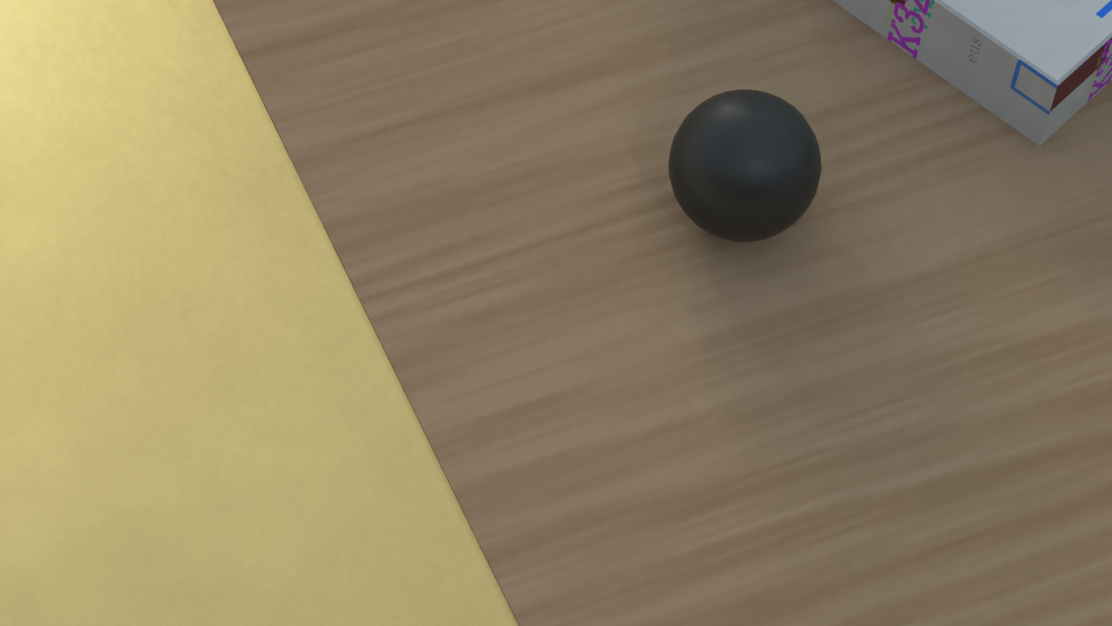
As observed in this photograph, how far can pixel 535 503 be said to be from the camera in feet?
2.455

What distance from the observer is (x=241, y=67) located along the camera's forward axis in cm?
82.5

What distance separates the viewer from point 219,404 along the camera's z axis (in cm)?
76.1

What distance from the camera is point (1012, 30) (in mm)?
812

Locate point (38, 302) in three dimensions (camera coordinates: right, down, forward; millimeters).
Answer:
(-133, -3, 776)

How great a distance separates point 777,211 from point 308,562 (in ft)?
0.494

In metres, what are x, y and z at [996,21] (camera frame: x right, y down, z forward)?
(0.119, -0.078, 0.813)

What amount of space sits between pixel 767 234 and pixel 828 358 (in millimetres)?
36

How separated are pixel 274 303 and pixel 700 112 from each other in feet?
0.396

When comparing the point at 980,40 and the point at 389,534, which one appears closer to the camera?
the point at 389,534

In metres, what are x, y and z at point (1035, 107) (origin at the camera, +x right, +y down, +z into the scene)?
(0.129, -0.055, 0.814)

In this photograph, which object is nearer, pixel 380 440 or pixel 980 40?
pixel 380 440

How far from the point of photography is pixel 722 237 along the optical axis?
2.582 feet

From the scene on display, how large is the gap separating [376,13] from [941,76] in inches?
6.19

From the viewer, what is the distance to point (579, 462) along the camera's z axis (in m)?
0.756

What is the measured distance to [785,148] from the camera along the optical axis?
0.771 metres

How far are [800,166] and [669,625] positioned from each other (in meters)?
0.126

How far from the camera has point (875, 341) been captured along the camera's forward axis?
30.83 inches

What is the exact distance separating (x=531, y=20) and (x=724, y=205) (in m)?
0.099

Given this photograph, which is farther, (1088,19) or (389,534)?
(1088,19)

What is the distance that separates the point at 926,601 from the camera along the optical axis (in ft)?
2.423
